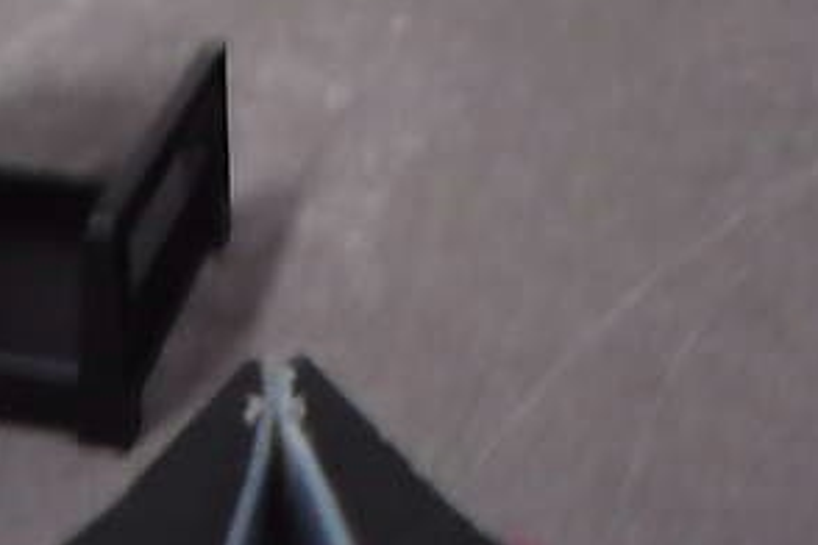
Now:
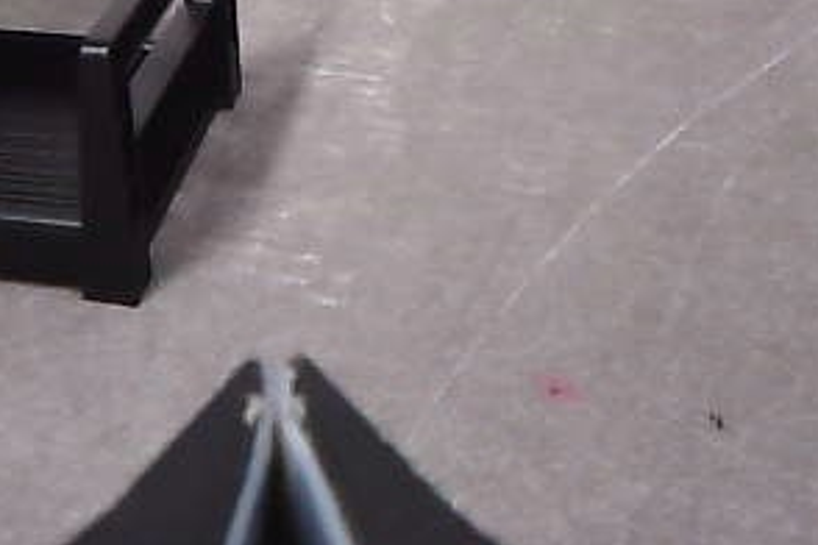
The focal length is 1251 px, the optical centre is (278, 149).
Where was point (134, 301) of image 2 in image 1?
[126, 448]
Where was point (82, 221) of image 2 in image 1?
[79, 367]
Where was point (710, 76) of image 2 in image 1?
[673, 235]
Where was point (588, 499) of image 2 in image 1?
out of view
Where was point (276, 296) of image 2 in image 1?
hidden
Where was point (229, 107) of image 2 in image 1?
[219, 248]
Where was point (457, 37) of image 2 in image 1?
[436, 186]
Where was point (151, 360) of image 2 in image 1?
hidden
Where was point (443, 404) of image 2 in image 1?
out of view
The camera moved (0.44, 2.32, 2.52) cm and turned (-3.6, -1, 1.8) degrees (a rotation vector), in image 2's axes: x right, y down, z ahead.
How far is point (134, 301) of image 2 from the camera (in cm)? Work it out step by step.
Same point in image 1: (126, 448)
Lens distortion: small
Corrected for the turn = (126, 448) rotated by (3.6, 1, -1.8) degrees = (158, 370)
Shift in y = 370 - 301 = 69 px
Pixels from centre = 370 - 149 = 221 px
Depth = (focal length · move down - pixels from centre · move ahead) / shift = (1251 · 2.32 - 221 · 2.52) / 69 = (2902.32 - 556.92) / 69 = 2345.4 / 69 = 34.0 cm
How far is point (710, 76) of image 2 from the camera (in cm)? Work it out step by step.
Same point in image 1: (673, 235)
Lens distortion: small
Corrected for the turn = (673, 235) rotated by (3.6, 1, -1.8) degrees = (698, 144)
Shift in y = 144 - 76 = 68 px
Pixels from centre = 144 - 149 = -5 px
Depth = (focal length · move down - pixels from centre · move ahead) / shift = (1251 · 2.32 - (-5) · 2.52) / 68 = (2902.32 - (-12.6)) / 68 = 2914.92 / 68 = 42.9 cm
